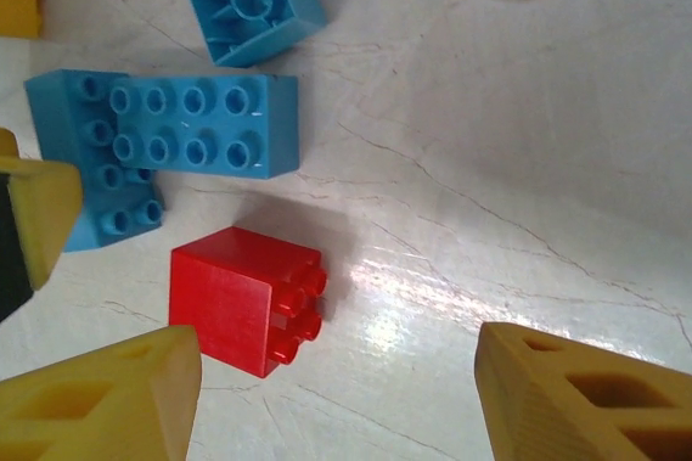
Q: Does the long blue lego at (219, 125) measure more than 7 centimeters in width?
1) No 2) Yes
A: 1)
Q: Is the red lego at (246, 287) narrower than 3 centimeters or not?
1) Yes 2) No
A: 2)
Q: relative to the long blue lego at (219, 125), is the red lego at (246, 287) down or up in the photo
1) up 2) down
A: 2)
